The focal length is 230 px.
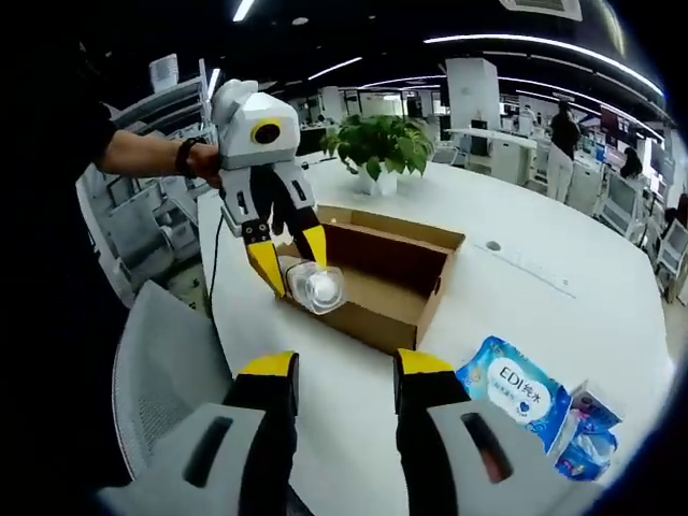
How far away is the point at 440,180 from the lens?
34.22 inches

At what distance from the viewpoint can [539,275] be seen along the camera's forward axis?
35.9 cm

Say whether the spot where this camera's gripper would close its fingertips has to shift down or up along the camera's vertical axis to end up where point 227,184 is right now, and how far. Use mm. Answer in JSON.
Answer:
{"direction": "up", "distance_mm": 119}

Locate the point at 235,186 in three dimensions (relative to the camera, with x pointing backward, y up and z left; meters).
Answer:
(-0.184, 0.062, 0.100)

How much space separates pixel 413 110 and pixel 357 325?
6431mm

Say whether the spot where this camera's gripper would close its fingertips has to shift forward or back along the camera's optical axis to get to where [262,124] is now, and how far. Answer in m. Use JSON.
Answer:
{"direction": "forward", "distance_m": 0.028}

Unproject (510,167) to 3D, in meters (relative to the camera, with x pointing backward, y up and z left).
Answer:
(-2.253, 1.150, -2.183)

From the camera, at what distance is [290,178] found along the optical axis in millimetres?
210

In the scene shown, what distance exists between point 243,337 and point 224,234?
497 mm

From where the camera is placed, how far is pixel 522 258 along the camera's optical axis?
1.349 ft

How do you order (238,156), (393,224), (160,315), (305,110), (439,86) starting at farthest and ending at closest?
(305,110)
(439,86)
(393,224)
(160,315)
(238,156)

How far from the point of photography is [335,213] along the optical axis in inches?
21.49

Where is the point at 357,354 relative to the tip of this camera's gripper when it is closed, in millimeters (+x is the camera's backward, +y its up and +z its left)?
(-188, -94, -7)

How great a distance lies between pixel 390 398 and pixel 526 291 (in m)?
0.33

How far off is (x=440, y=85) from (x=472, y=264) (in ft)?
19.86

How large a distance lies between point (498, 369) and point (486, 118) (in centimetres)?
565.9

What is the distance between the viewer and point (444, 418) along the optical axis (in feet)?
0.17

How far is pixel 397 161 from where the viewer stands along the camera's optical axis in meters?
0.66

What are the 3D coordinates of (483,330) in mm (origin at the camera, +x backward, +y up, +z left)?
(-302, -124, -223)

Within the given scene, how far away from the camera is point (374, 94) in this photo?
5.03 metres

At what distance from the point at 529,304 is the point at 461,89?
5714 mm

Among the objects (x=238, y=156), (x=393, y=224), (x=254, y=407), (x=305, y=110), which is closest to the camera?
(x=254, y=407)

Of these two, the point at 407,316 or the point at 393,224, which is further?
the point at 393,224

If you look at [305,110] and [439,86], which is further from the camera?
[305,110]

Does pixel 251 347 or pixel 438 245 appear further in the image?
pixel 438 245

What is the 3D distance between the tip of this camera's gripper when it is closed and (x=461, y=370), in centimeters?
17.0

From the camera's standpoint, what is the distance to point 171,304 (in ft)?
1.04
